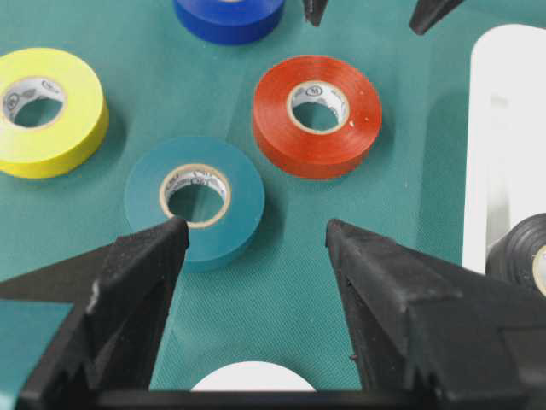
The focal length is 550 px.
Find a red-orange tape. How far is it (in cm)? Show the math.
Location: (305, 153)
Edge pixels: (252, 111), (380, 124)
Size in pixels = sqrt((380 - 252)^2 + (124 - 111)^2) = 129 px
Physical size: about 7.2 cm
Depth = focal length * physical size / size in pixels = 550 * 7.2 / 129 = 30.7 cm
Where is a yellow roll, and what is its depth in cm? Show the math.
Location: (48, 149)
Edge pixels: (54, 49), (54, 176)
Size in pixels = 176 - 49 = 127 px
Physical size: about 7.3 cm
Depth = focal length * physical size / size in pixels = 550 * 7.3 / 127 = 31.6 cm
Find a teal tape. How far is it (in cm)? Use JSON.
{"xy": [211, 162], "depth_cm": 29.4}
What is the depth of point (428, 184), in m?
0.321
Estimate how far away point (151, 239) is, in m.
0.126
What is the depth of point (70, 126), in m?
0.294
